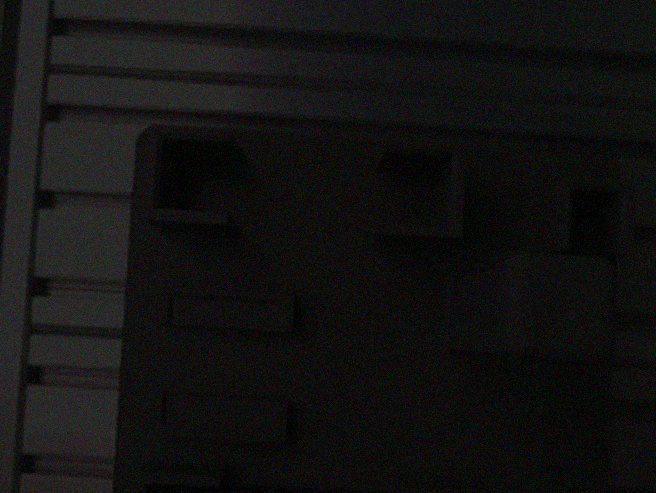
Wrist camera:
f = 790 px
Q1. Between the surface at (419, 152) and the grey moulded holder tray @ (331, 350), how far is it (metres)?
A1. ~0.094 metres

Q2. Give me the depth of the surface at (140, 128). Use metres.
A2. ~0.361 metres

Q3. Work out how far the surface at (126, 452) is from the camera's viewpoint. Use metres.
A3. ~0.340 metres

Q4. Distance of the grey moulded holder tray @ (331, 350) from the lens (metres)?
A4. ~0.347 metres

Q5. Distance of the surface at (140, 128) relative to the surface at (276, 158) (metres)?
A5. ~0.064 metres

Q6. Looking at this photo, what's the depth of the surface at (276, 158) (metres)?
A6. ~0.355 metres

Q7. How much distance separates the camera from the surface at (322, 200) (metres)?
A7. ~0.353 metres

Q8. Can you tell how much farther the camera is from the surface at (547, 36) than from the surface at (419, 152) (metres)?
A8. ~0.051 metres

